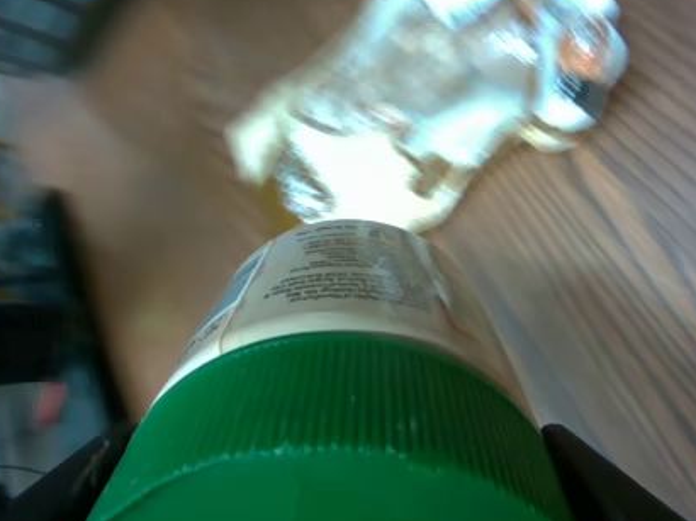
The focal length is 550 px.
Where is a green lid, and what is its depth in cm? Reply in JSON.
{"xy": [333, 447], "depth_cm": 6.1}
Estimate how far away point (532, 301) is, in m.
0.258
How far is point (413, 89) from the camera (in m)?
0.281
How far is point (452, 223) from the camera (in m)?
0.285
